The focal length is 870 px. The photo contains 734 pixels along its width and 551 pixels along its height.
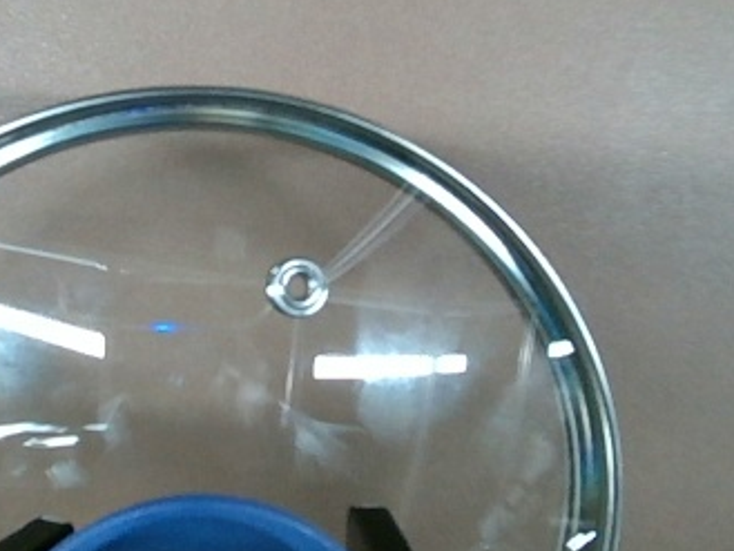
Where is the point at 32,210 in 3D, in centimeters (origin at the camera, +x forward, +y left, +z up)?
(20.8, 8.4, 1.6)

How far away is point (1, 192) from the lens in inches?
8.08

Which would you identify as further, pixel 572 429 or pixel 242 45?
pixel 242 45

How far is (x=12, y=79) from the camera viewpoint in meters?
0.212

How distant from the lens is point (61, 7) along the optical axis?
0.211 meters

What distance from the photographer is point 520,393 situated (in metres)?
0.235

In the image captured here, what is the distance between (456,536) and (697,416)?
81 millimetres

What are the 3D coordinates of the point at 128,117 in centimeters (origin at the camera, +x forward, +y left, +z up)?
(16.9, 4.8, 3.2)

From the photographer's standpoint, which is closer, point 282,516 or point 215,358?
point 282,516

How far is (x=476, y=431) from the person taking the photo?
23.4 centimetres

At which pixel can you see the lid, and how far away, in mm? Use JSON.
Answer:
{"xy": [213, 351], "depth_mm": 221}

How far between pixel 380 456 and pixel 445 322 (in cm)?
3.9

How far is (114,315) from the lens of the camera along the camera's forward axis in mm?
215

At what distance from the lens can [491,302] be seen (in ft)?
0.753

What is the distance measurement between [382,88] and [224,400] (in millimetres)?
92

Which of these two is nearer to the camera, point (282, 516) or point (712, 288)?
point (282, 516)

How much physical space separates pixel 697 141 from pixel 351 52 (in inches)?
3.88

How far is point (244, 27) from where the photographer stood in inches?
8.67
